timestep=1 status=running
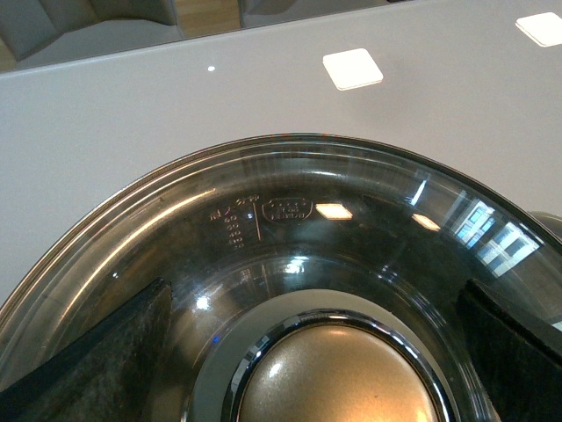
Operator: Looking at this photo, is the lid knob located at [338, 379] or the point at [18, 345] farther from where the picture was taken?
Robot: The point at [18, 345]
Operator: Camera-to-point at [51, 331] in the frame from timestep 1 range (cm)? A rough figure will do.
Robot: 13 centimetres
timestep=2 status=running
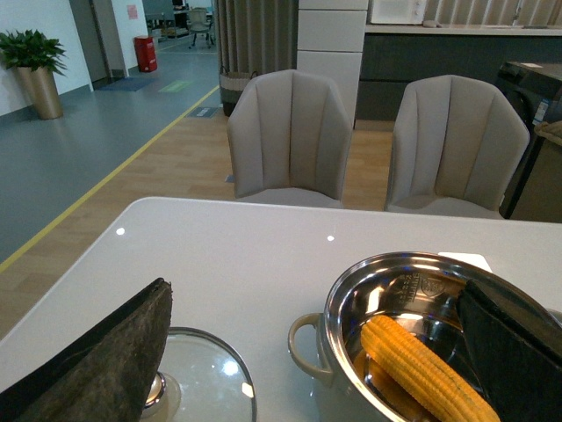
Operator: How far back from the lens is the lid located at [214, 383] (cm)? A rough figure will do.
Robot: 44 centimetres
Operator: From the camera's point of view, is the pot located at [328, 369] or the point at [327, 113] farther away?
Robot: The point at [327, 113]
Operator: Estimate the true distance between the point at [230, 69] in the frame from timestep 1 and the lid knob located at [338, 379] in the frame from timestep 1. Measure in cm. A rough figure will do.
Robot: 43 centimetres
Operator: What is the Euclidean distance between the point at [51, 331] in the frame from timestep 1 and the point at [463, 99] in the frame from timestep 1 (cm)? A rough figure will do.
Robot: 44 centimetres
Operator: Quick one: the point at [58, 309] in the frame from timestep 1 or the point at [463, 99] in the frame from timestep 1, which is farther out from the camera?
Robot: The point at [463, 99] in the frame from timestep 1
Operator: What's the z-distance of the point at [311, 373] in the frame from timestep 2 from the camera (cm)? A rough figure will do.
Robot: 33 centimetres
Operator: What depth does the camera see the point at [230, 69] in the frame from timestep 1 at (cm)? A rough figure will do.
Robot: 43 centimetres
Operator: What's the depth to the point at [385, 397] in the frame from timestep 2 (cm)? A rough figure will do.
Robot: 38 centimetres
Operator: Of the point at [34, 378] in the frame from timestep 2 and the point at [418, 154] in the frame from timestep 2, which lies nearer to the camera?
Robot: The point at [34, 378] in the frame from timestep 2
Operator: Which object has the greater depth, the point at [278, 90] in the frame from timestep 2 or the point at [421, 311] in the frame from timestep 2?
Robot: The point at [278, 90] in the frame from timestep 2
